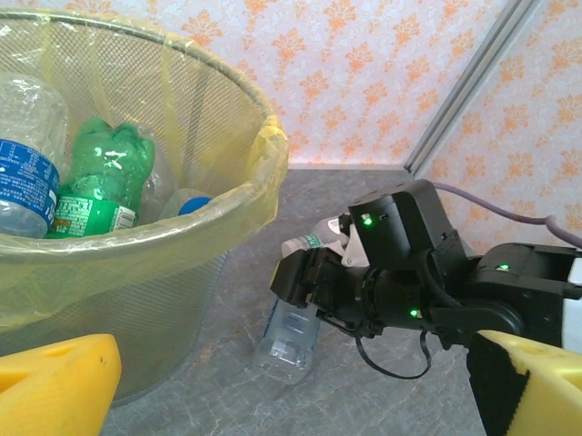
tcp to the blue label seen at (x=29, y=177) along the approach axis, how far
Answer in a sentence. Answer: It's 14.6 cm.
how to center the jaws on the stray bottle seen at (x=33, y=109)? left or right, up or down, how much
Tell me briefly. Answer: About 18.9 cm to the left and 3.1 cm up.
How far sideways must you move the gripper to be aligned with the green bottle seen at (x=100, y=194)? Tell me briefly. Answer: 14.2 cm to the left, approximately.
How far must the fingertips go to be at the bin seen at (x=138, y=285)? Tell me briefly. Answer: My estimate: 14.6 cm.
How much approach distance remains between the fingertips and the stray bottle seen at (x=33, y=109)? Tell me briefly. Answer: Close to 19.5 cm.
